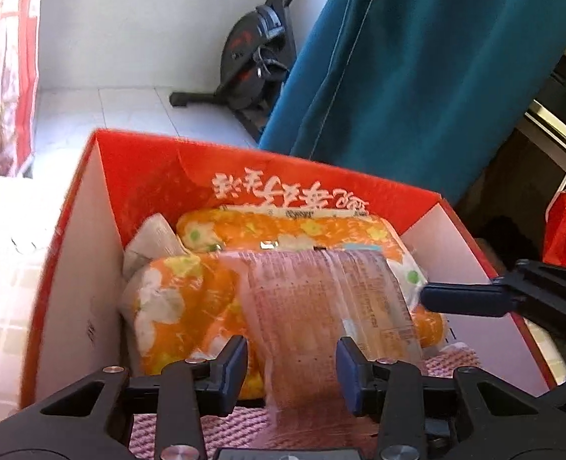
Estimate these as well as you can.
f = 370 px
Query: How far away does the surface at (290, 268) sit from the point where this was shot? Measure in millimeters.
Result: 201
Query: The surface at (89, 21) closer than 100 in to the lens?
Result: Yes
